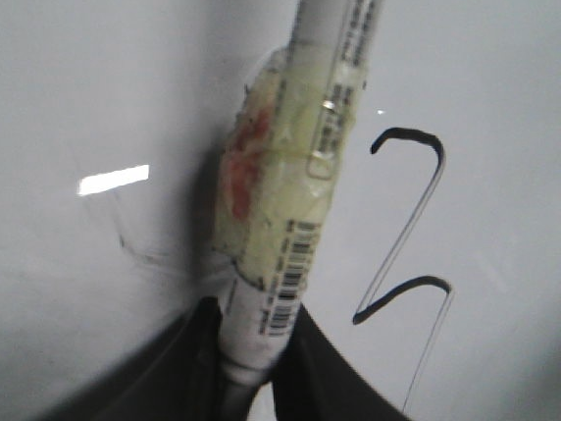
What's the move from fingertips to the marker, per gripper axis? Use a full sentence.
In the end effector's own frame, reaching the marker takes a move of 0.7 cm to the right, 4.2 cm up and 2.2 cm back.
